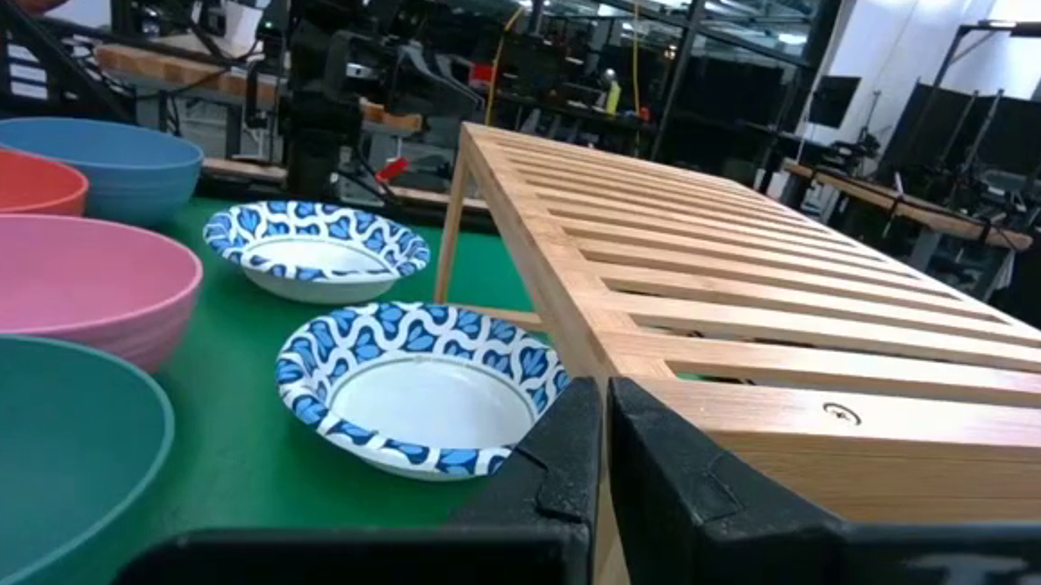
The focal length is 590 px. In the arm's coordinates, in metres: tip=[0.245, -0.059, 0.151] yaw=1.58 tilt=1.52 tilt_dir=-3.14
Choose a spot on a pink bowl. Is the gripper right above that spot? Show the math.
Pink bowl: at (92, 282)
Spot straight below the gripper: (615, 416)
Offset right in the picture ≈ -0.289 m
Offset up in the picture ≈ 0.262 m
Picture right, in the arm's axes = (cos(yaw), sin(yaw)) = (cos(1.58), sin(1.58)) = (-0.009, 1.000)
Picture up, in the arm's axes = (-sin(yaw), cos(yaw)) = (-1.000, -0.009)
Move = offset right · picture right + offset up · picture up = -0.289 · (-0.009, 1.000) + 0.262 · (-1.000, -0.009) = (-0.259, -0.291) m
Target = tip + move = (0.245, -0.059) + (-0.259, -0.291) = (-0.014, -0.350) m
Distance to move = √((-0.259)² + (-0.291)²) = 0.390 m
Lined up (within 0.02 m)? 0.390 ≥ 0.02, so no
